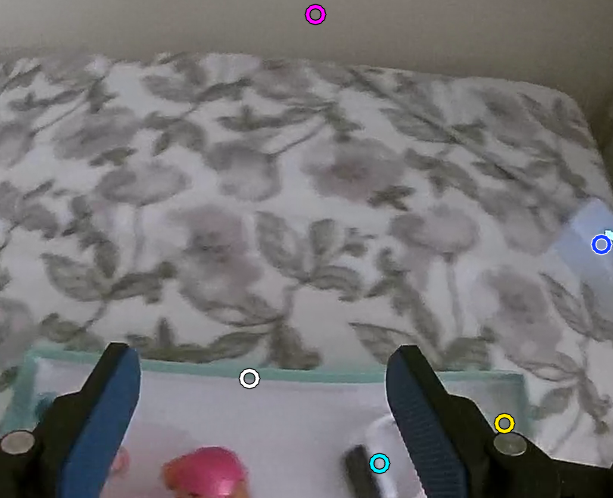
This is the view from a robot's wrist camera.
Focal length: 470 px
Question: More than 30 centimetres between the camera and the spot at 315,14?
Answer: yes

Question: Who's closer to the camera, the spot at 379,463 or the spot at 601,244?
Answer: the spot at 379,463

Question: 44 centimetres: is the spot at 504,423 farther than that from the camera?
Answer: no

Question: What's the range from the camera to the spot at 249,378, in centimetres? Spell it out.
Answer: twenty-five centimetres

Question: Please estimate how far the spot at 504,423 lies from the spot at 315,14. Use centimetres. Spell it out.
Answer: thirty-eight centimetres

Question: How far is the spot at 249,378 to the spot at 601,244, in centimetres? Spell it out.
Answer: twenty-seven centimetres

